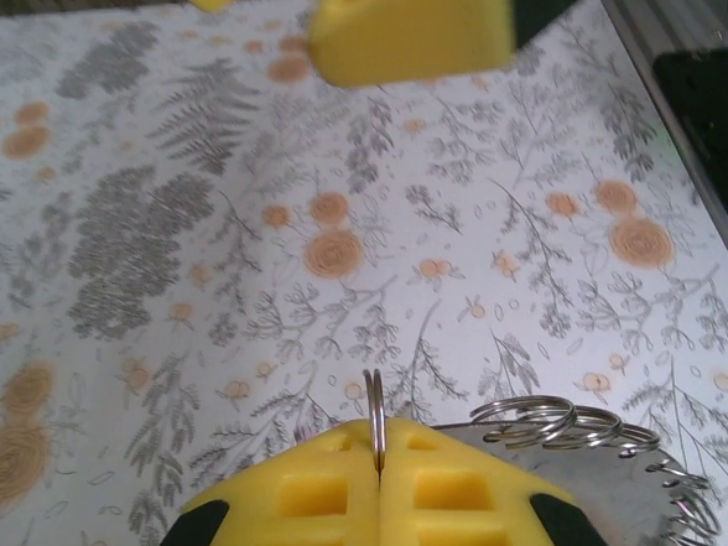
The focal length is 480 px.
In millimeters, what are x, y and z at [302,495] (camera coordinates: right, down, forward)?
(-9, 34, 74)

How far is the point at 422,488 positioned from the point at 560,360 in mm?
227

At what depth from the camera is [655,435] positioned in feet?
0.772

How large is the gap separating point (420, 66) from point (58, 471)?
287 millimetres

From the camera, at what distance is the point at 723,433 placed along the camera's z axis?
24.5 centimetres

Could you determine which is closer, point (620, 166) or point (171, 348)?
point (171, 348)

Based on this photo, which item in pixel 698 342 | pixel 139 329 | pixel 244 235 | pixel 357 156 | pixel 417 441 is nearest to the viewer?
pixel 417 441

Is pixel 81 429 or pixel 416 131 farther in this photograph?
pixel 416 131

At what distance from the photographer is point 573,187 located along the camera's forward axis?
1.121 ft

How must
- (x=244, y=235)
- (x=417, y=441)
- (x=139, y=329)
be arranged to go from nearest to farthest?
(x=417, y=441) → (x=139, y=329) → (x=244, y=235)

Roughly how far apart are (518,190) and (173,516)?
294 millimetres

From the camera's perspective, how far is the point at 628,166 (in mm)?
348

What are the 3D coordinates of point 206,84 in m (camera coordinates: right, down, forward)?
(-0.146, -0.174, 0.444)

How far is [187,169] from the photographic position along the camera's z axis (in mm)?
385

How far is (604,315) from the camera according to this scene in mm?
286

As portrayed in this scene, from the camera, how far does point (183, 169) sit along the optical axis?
385mm

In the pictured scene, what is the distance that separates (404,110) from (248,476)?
373 mm

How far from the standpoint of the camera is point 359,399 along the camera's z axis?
272 millimetres

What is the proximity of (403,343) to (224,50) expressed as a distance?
36.0 centimetres

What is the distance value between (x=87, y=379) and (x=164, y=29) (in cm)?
38.8

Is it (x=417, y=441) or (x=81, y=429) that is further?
(x=81, y=429)

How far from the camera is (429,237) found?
328 mm

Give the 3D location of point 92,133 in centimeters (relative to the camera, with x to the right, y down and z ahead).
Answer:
(-23.8, -12.2, 41.9)
